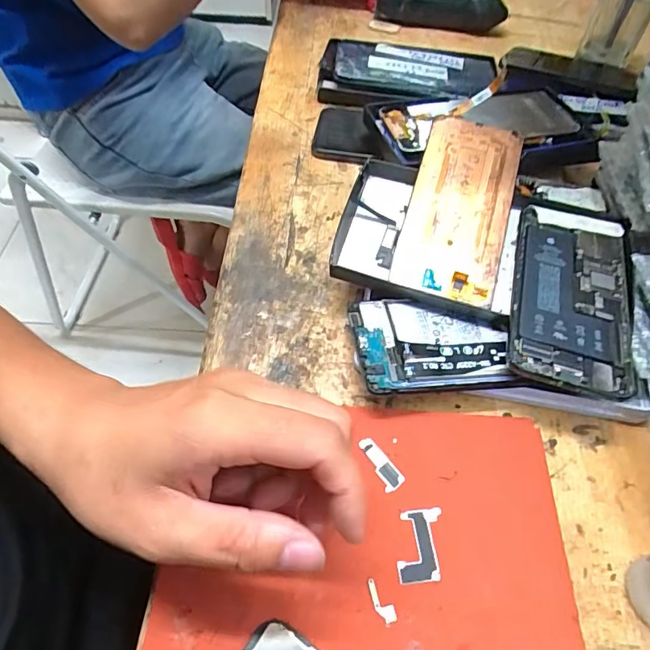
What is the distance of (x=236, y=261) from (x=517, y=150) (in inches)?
8.69

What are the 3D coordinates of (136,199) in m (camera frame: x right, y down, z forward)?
(-0.310, -0.207, 0.814)

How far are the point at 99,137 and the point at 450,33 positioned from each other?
51.2cm

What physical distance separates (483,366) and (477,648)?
0.471 feet

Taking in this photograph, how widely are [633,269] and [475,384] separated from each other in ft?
0.45

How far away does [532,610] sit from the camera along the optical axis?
24.2 centimetres

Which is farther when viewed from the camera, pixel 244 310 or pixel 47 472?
pixel 244 310

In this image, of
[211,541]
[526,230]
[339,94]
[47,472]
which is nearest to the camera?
[211,541]

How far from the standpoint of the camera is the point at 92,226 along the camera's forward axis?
2.687 ft

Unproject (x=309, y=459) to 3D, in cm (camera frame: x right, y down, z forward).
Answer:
(-0.6, 5.2, 19.1)

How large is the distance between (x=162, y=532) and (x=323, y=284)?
0.21 m

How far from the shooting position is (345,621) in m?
0.24

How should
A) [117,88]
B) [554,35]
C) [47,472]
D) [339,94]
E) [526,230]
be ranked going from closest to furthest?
1. [47,472]
2. [526,230]
3. [339,94]
4. [554,35]
5. [117,88]

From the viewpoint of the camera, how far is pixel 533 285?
1.014ft

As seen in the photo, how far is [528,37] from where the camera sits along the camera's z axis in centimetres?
51.7

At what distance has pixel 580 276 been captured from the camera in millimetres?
317

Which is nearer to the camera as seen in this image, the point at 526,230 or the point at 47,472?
the point at 47,472

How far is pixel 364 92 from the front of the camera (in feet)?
1.52

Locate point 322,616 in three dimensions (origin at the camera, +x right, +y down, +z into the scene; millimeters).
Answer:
(-1, 139, 236)

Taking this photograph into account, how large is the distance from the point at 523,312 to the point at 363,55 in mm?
338

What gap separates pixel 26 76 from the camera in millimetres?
674

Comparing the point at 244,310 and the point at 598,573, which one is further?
the point at 244,310

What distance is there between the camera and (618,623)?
243 mm
